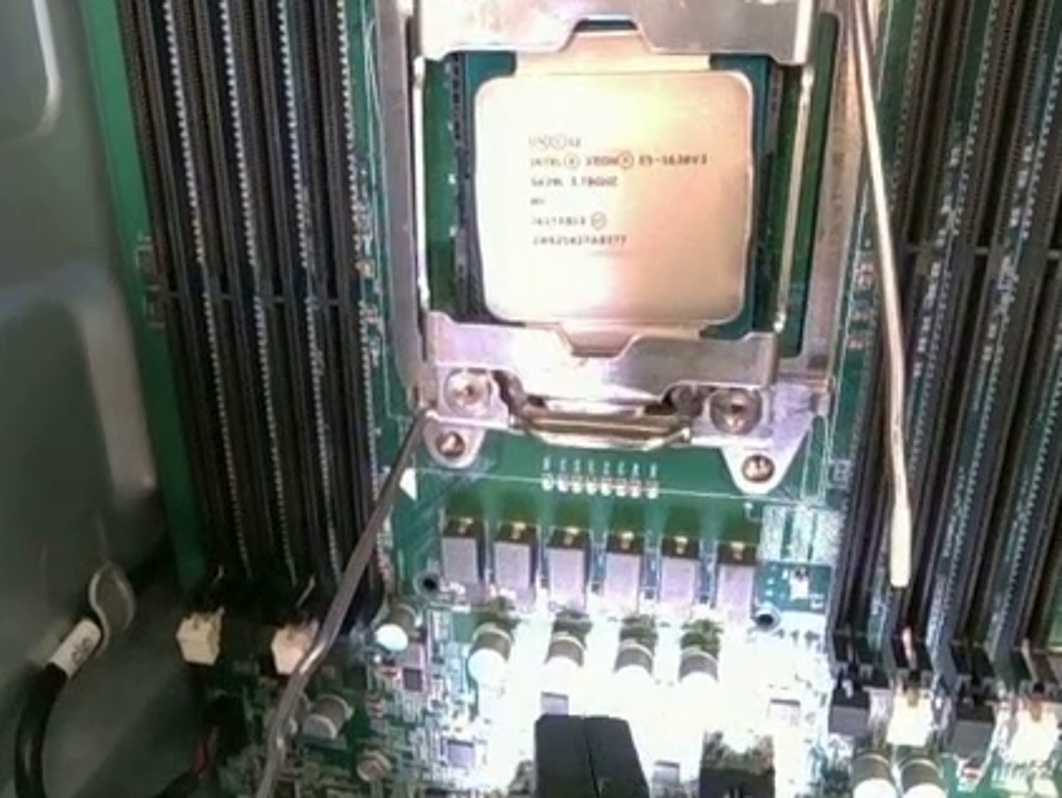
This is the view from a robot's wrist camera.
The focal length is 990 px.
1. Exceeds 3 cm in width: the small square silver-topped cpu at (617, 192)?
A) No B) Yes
B
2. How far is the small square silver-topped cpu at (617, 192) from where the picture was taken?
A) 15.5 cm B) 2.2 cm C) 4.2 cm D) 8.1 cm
A
